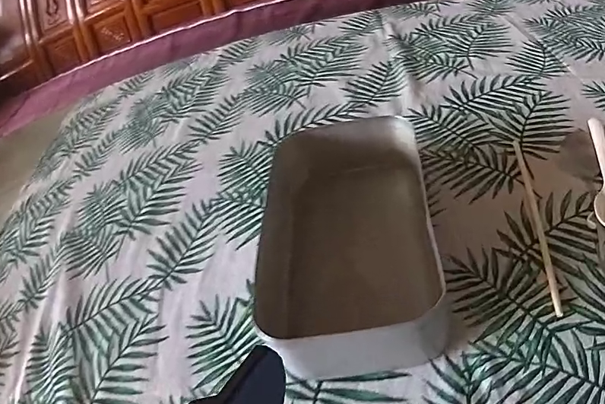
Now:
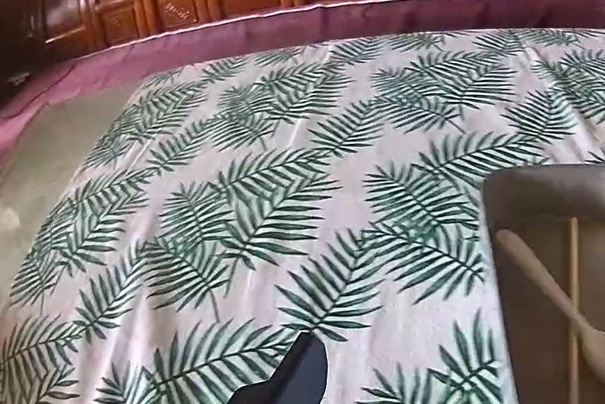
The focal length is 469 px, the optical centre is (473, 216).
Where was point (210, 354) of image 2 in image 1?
[101, 305]
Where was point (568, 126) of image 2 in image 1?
[397, 89]
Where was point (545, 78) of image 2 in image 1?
[392, 49]
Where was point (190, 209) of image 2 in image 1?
[98, 203]
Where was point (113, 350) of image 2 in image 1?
[42, 314]
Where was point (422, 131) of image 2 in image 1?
[273, 112]
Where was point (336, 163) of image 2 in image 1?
[202, 149]
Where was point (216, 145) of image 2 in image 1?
[121, 150]
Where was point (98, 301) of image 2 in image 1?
[34, 282]
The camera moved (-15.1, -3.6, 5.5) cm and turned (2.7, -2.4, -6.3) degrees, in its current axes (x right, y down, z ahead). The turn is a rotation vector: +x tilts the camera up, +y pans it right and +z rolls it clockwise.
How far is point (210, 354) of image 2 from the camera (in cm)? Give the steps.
Match in image 1: (101, 305)
Lens distortion: too large to triangulate
Estimated depth ≈ 27.6 cm
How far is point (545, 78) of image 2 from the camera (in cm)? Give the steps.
Match in image 1: (392, 49)
Lens distortion: too large to triangulate
Estimated depth ≈ 56.3 cm
